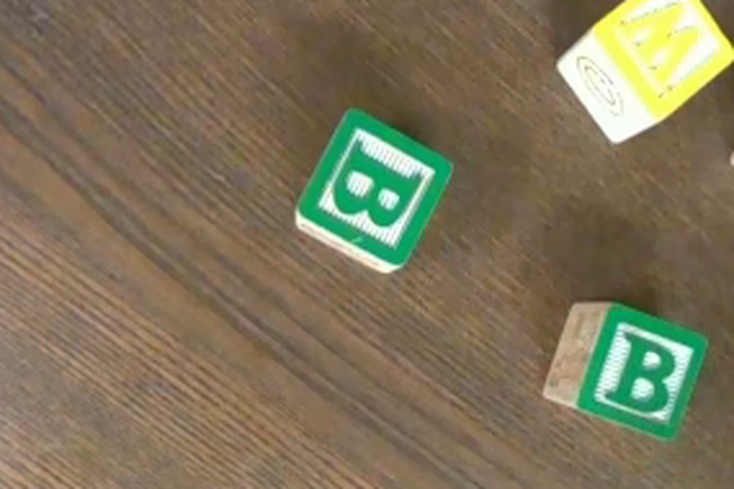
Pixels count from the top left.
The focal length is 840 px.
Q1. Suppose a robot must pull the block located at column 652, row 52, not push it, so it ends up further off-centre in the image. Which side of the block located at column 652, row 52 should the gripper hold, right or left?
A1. right

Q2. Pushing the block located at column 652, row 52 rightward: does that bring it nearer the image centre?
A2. no

